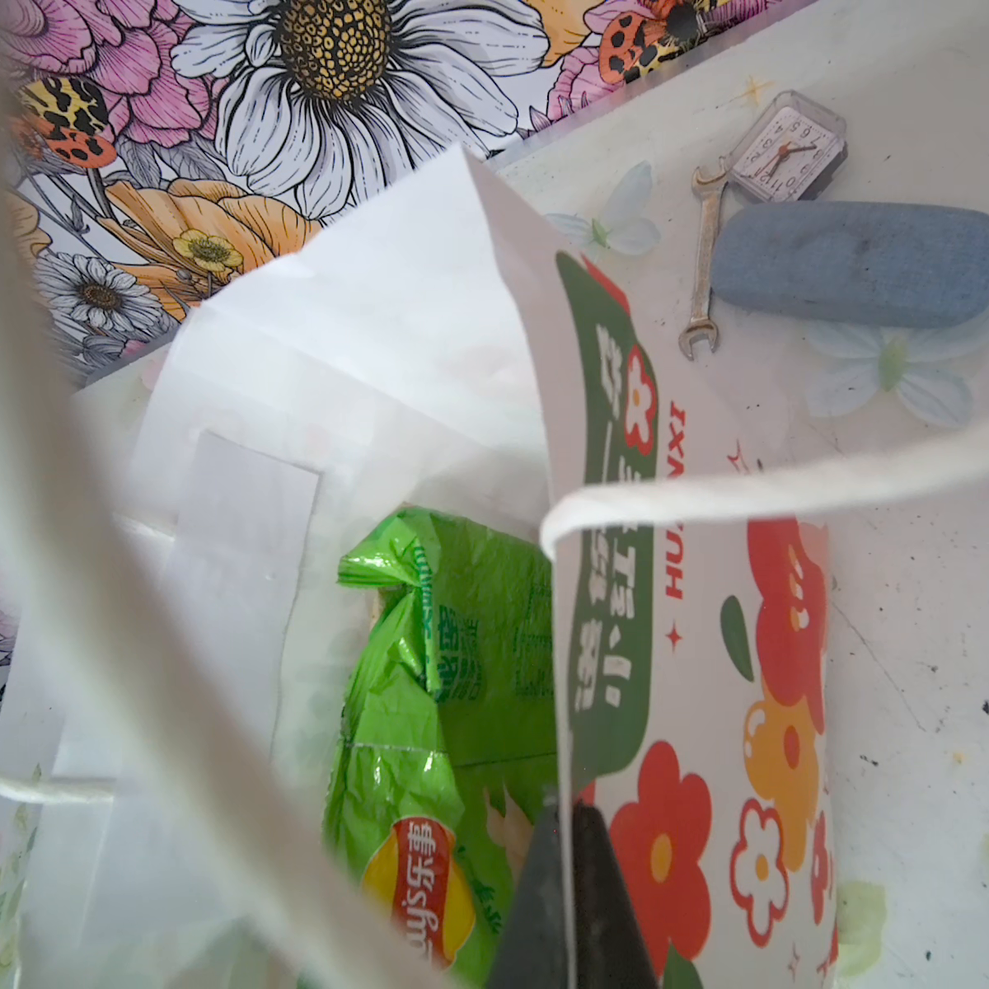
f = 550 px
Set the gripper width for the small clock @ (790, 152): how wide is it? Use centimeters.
Approximately 6.4 cm.
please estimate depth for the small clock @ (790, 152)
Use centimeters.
Approximately 36.3 cm.
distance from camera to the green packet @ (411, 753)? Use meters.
Approximately 0.198 m.
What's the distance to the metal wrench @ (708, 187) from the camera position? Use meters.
Approximately 0.408 m.
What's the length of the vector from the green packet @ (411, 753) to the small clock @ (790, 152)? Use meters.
Approximately 0.400 m.
